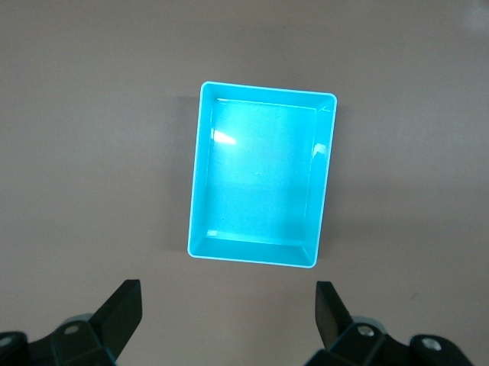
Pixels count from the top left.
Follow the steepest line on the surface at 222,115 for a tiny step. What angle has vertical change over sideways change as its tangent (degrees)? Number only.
0

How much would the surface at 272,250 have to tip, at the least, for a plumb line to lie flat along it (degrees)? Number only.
6

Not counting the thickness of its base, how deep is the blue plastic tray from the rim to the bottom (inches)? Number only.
3.6

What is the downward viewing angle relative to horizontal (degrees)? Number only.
85

